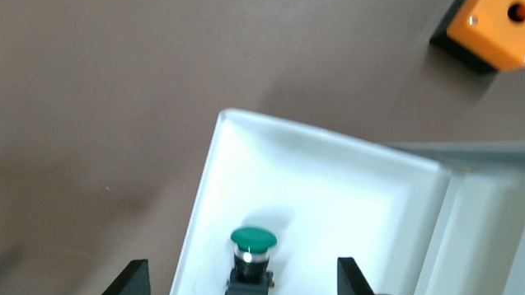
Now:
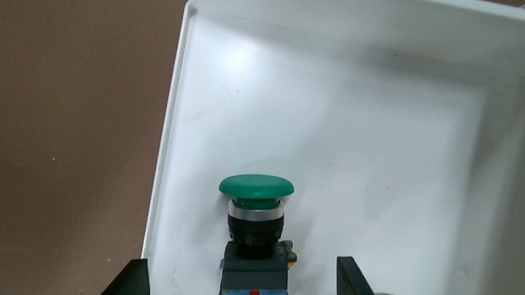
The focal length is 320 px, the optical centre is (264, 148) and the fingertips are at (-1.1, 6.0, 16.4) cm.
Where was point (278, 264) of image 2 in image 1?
[263, 287]
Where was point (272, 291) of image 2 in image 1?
out of view
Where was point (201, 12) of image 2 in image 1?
[228, 117]
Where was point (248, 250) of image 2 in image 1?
[244, 277]
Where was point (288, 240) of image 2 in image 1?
[271, 271]
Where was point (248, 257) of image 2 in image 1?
[244, 281]
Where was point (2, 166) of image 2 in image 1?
[69, 190]
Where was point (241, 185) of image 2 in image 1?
[244, 238]
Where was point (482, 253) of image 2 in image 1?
[399, 290]
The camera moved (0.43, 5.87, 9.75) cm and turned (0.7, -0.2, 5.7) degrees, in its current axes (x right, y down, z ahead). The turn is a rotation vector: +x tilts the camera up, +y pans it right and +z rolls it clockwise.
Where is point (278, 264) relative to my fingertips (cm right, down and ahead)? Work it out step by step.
Same point in image 1: (263, 287)
Lens distortion: small, but the point shifts too little to triangulate reliably
Depth ≈ 15.7 cm
Right of the camera = (x - centre x) * depth / focal length = (278 - 264) * 15.7 / 320 = 0.7 cm
Down from the camera = (y - centre y) * depth / focal length = (264 - 148) * 15.7 / 320 = 5.7 cm
From the fingertips = (right, down, depth) - fingertips = (0.7, 5.7, 15.7) - (-1.1, 6.0, 16.4) = (1.8, -0.3, -0.7) cm
Between the fingers? yes
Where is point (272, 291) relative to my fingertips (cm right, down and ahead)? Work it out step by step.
Same point in image 1: out of view, so can't triangulate
Depth ≈ 15.6 cm
Right of the camera = (x - centre x) * depth / focal length = (272 - 264) * 15.6 / 320 = 0.4 cm
Down from the camera = (y - centre y) * depth / focal length = (291 - 148) * 15.6 / 320 = 7.0 cm
From the fingertips = (right, down, depth) - fingertips = (0.4, 7.0, 15.6) - (-1.1, 6.0, 16.4) = (1.5, 1.0, -0.8) cm
Between the fingers? yes
